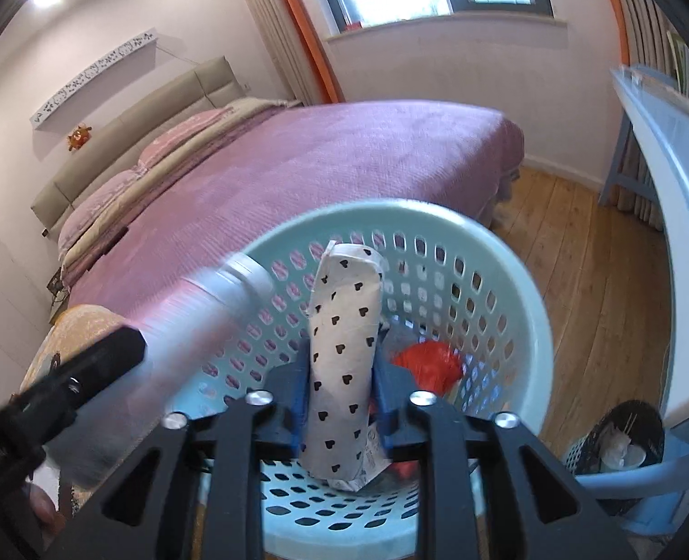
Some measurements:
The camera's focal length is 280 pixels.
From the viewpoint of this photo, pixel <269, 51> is 1811 mm away.
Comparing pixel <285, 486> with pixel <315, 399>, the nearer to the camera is pixel <315, 399>.
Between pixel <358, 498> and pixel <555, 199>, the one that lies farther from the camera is pixel <555, 199>.
